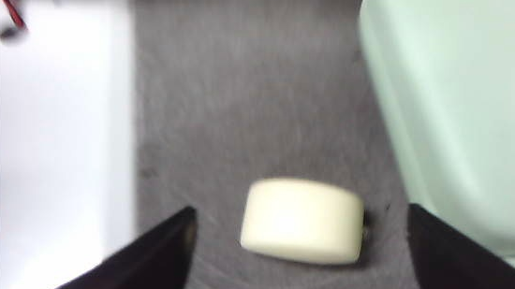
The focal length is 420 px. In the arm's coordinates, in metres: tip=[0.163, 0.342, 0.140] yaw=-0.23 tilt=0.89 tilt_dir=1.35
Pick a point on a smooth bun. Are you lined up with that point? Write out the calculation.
Smooth bun: at (302, 222)
Going straight down, the gripper lands at: (301, 283)
Offset right in the image ~ 0.000 m
Offset up in the image ~ 0.022 m
Image right, in the arm's axes = (cos(yaw), sin(yaw)) = (cos(-0.23), sin(-0.23)) = (0.974, -0.228)
Image up, in the arm's axes = (-sin(yaw), cos(yaw)) = (0.228, 0.974)
Move = offset right * image right + offset up * image up = 0.000 * (0.974, -0.228) + 0.022 * (0.228, 0.974) = (0.005, 0.021) m
New position = tip + move = (0.163, 0.342) + (0.005, 0.021) = (0.168, 0.363) m
Length of the move = sqrt(0.005**2 + 0.021**2) = 0.022 m
Lined up (within 0.02 m)? 0.022 >= 0.02, so no
